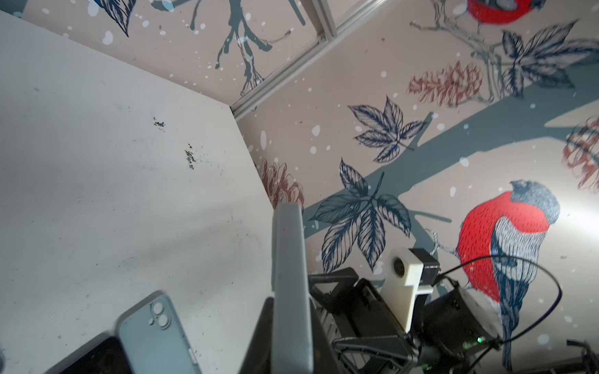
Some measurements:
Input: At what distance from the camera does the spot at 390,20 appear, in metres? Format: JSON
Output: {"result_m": 0.676}
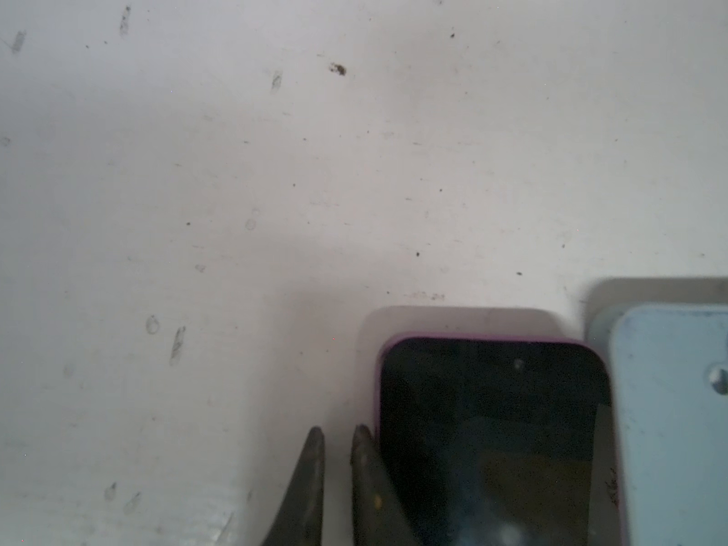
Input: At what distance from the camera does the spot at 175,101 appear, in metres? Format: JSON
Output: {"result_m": 0.107}
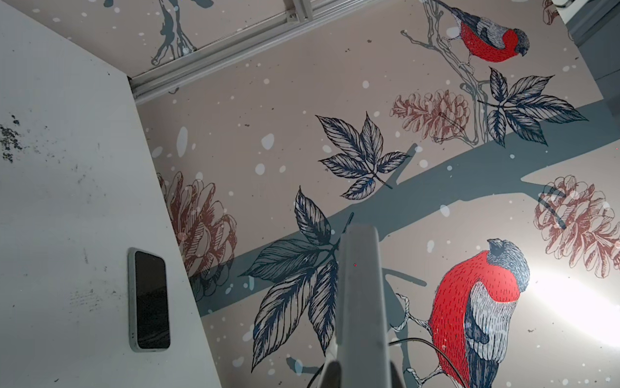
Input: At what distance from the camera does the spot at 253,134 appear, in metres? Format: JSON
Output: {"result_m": 0.775}
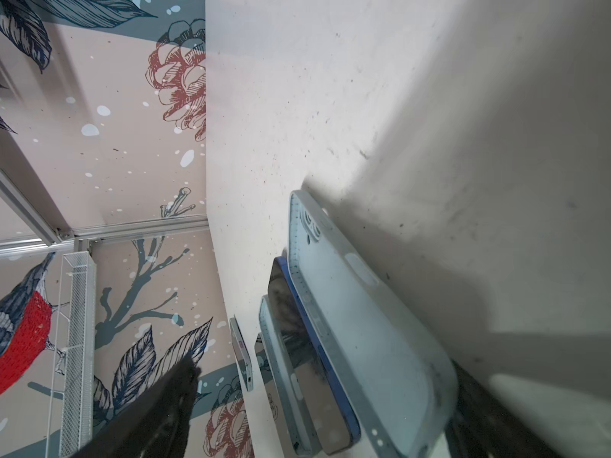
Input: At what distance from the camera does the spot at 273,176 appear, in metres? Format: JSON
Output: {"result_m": 0.251}
